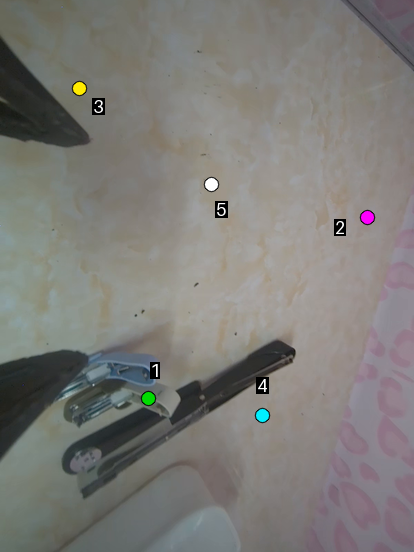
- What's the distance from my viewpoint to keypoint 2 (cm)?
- 39.2 cm
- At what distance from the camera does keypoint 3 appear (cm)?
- 17.2 cm
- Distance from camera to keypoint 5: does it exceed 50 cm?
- Nope
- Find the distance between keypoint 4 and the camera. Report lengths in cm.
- 41.2 cm
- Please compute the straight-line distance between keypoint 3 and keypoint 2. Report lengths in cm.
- 42.5 cm
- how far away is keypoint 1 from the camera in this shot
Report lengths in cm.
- 23.2 cm
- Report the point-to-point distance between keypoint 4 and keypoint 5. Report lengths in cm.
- 37.5 cm
